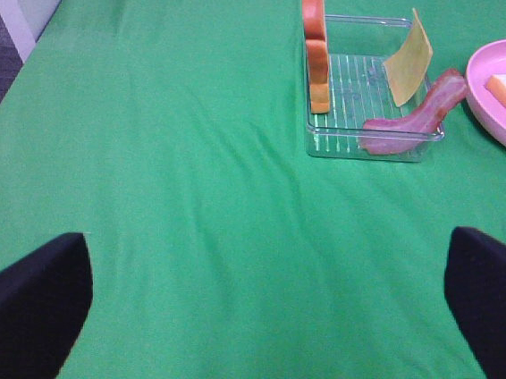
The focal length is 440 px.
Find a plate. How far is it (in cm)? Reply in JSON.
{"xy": [503, 56], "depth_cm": 56.3}
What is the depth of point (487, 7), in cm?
66.3
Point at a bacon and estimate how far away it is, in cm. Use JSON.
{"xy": [450, 88], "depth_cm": 42.8}
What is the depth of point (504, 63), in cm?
56.2
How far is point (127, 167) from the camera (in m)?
0.44
